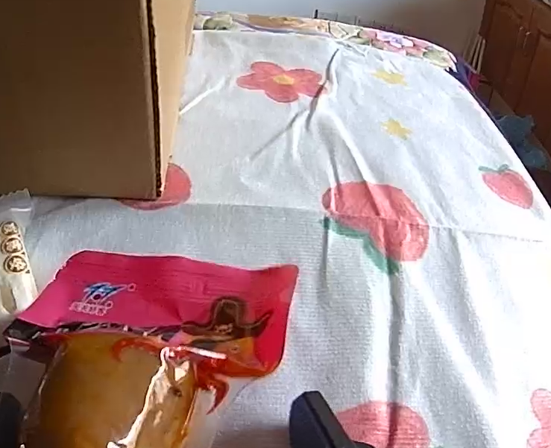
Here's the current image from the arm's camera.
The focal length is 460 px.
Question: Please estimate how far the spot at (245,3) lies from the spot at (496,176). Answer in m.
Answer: approx 1.729m

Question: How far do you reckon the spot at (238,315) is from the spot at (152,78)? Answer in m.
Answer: Looks like 0.076m.

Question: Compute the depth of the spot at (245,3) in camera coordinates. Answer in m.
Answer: Roughly 1.712m from the viewpoint.

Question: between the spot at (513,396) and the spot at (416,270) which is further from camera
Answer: The spot at (416,270) sits farther back.

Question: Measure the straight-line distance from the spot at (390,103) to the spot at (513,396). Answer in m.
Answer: Looks like 0.178m.

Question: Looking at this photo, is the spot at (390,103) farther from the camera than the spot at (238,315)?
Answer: yes

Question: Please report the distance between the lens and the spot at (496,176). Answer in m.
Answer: I'd estimate 0.225m.

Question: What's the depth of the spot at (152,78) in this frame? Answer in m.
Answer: The depth is 0.135m.

